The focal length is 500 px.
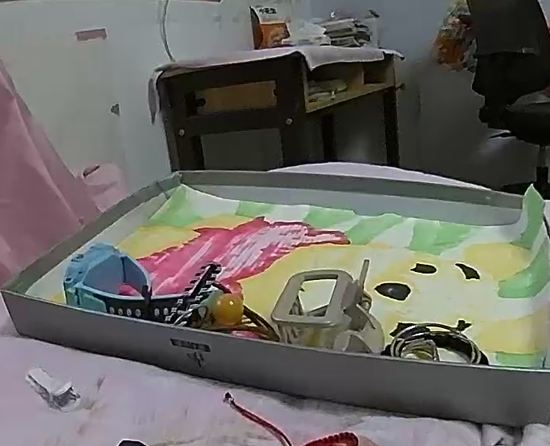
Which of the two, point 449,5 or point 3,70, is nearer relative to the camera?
point 3,70

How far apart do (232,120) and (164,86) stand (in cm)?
21.1

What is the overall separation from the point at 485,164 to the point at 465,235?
1868mm

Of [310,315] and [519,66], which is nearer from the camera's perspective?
[310,315]

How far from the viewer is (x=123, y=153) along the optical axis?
1.122 metres

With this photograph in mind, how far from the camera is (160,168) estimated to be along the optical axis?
1256 mm

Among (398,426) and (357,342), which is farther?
(357,342)

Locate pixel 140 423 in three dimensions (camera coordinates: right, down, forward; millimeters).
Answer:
(-66, 90, 212)

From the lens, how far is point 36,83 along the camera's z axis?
34.45 inches

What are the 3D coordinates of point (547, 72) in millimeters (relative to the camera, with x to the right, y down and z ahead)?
(1059, -656, 1721)

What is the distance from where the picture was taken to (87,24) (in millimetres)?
990

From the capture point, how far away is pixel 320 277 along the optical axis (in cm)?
28.6

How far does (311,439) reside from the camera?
0.645ft

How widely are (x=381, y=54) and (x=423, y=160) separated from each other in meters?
0.670

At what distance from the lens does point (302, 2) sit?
2.067 m

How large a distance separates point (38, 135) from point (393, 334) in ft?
2.247

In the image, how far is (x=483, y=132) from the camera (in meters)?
2.026

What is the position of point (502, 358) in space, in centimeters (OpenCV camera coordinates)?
(12.2, 7.2, 23.8)

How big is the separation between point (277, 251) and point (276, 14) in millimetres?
1531

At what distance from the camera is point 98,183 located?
0.900m

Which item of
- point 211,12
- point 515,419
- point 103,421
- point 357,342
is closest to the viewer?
point 515,419

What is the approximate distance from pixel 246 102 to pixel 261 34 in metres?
0.635

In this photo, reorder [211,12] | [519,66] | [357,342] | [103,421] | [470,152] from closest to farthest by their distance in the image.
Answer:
[103,421] → [357,342] → [211,12] → [519,66] → [470,152]
